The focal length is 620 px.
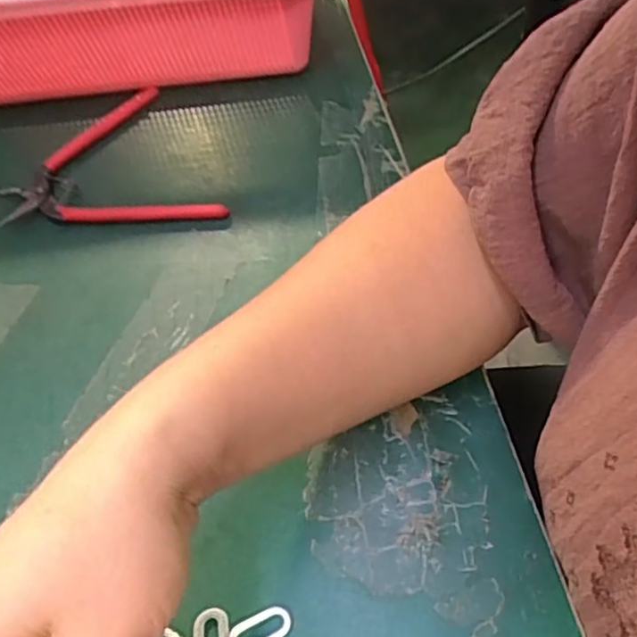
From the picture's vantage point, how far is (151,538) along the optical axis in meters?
0.197

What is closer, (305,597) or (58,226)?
(305,597)

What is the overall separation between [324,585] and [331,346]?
10.8 centimetres

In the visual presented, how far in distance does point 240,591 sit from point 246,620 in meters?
0.014

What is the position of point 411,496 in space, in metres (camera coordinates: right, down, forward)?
(0.045, 0.084, 0.282)

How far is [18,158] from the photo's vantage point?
1.545 feet

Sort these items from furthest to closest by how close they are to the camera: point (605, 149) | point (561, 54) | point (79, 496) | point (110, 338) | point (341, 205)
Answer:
point (341, 205)
point (110, 338)
point (561, 54)
point (605, 149)
point (79, 496)

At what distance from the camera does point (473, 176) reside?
0.262 m

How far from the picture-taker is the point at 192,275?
391mm

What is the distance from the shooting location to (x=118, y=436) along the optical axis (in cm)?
20.8

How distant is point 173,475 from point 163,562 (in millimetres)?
28

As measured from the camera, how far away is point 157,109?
489mm

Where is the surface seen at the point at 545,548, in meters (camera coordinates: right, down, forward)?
(0.102, 0.103, 0.256)

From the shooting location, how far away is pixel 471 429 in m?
0.299

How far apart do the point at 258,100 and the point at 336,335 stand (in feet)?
0.966

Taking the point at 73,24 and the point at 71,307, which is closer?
the point at 71,307

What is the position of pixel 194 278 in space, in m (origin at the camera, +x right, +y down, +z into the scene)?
(-0.069, -0.021, 0.388)

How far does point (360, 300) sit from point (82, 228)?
0.235 meters

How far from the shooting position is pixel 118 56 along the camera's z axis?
464mm

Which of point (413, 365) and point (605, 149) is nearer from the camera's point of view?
point (605, 149)

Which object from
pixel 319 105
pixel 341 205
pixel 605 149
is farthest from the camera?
pixel 319 105

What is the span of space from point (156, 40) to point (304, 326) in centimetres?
29.3

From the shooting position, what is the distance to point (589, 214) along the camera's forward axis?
23.7 cm
